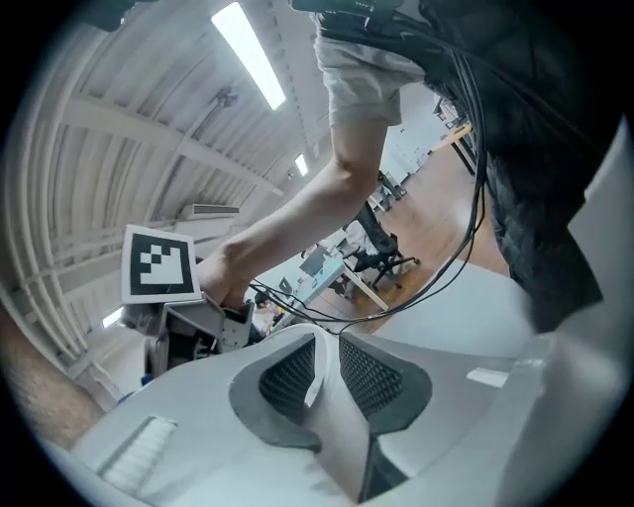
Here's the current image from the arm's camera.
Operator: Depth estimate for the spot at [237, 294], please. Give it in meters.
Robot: 0.16
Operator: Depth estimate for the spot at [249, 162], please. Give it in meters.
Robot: 2.50
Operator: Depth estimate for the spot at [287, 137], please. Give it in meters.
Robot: 2.77
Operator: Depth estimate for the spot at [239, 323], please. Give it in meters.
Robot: 0.15
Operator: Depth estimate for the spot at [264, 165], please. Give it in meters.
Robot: 2.97
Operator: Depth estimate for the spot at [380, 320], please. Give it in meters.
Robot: 1.49
